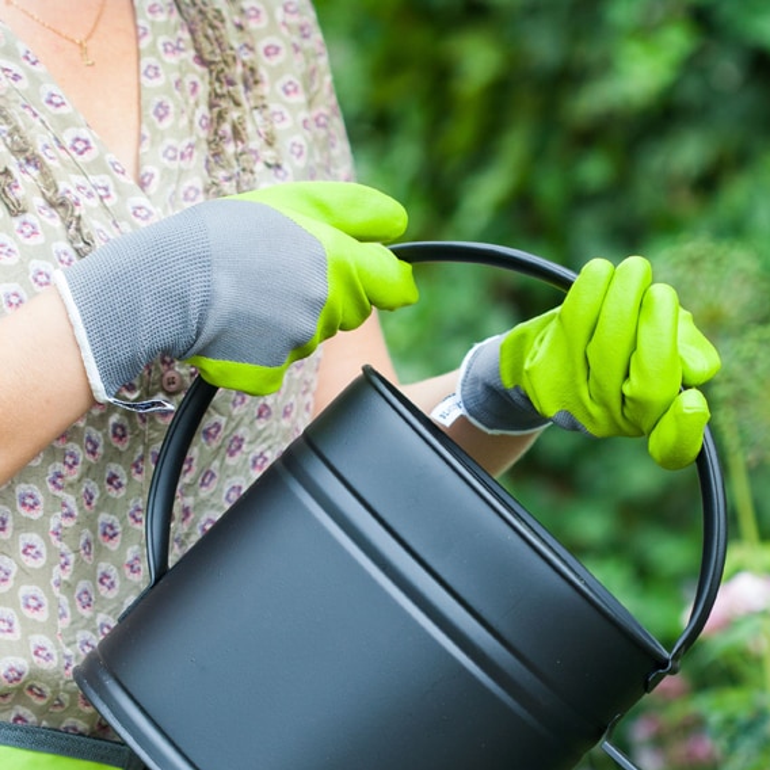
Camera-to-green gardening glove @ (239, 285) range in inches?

approximately 43.7 inches

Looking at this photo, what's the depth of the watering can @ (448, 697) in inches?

approximately 43.6 inches

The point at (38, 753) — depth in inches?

approximately 46.0 inches

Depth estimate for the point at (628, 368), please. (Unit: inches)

approximately 45.6 inches

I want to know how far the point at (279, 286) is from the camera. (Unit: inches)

approximately 44.1 inches

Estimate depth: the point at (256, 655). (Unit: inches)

approximately 43.5 inches

